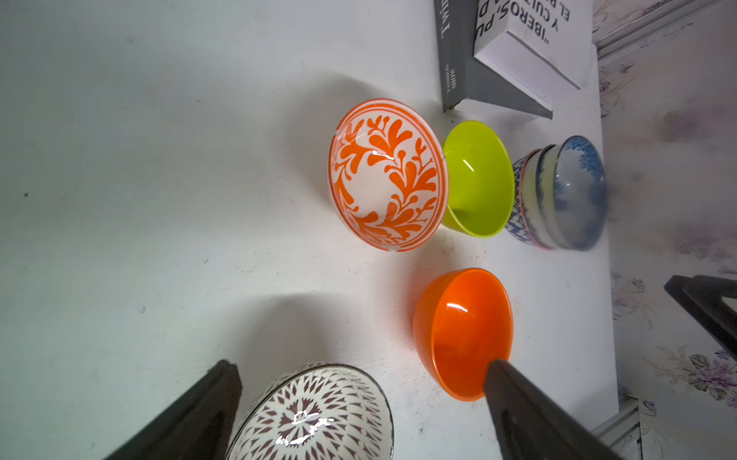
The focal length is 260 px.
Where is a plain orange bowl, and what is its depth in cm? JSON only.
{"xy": [461, 324], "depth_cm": 28.4}
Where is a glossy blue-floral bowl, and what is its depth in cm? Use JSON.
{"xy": [572, 179], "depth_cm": 32.1}
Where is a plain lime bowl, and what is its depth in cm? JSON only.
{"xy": [477, 157], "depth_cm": 29.6}
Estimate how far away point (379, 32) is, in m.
0.280
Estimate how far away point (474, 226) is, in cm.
28.8
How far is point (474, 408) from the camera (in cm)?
31.3
